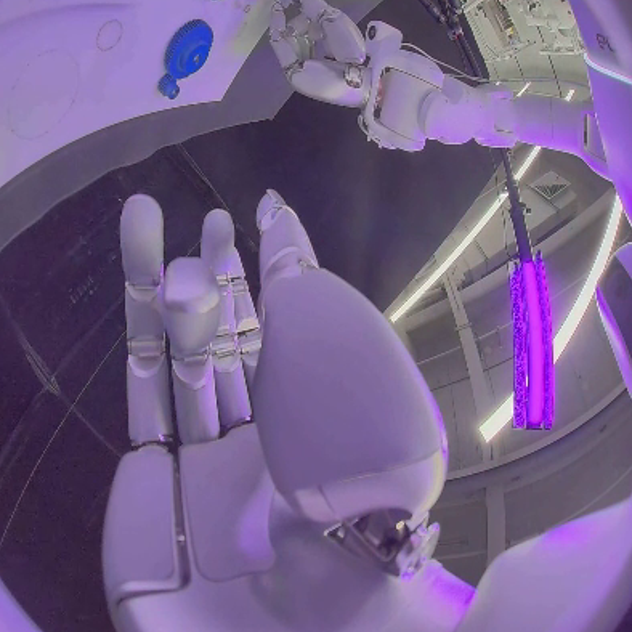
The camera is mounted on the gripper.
Operator: If I'm looking through this camera, how far away is point (x=446, y=286), in centimeters?
Robot: about 278.0 centimetres
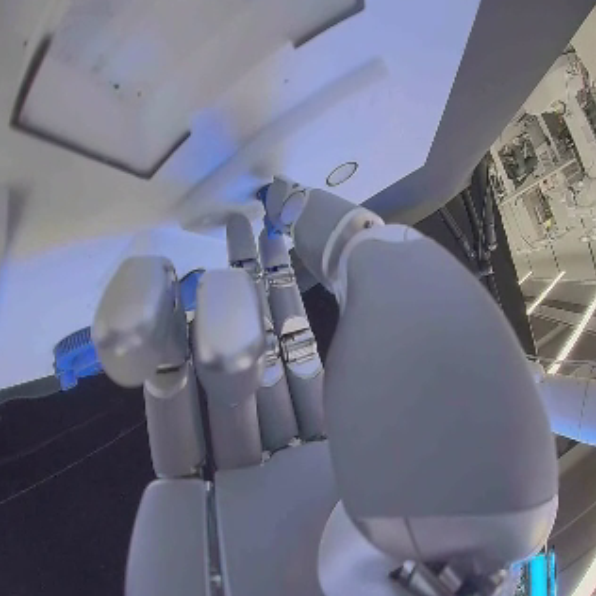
Operator: If I'm looking through this camera, how far away is point (x=429, y=149), in centimeters?
Robot: about 18.8 centimetres
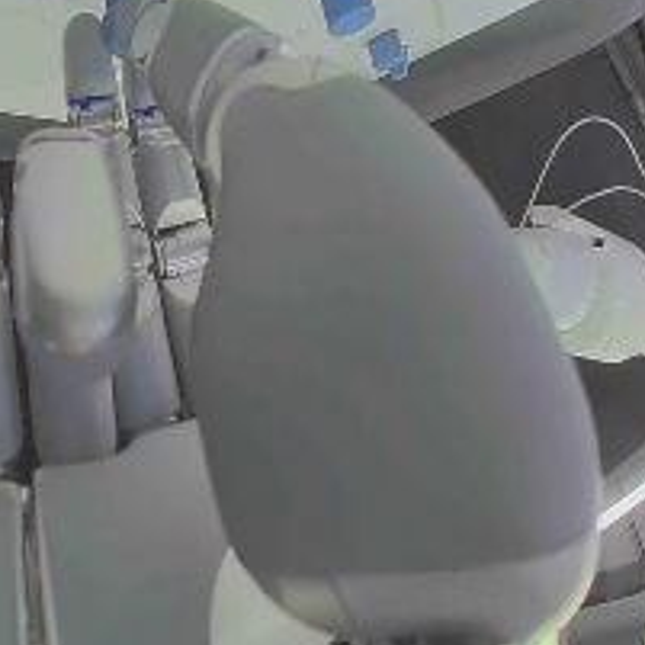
Operator: If I'm looking through this camera, how far away is point (x=611, y=194), in centimeters?
Robot: about 68.4 centimetres
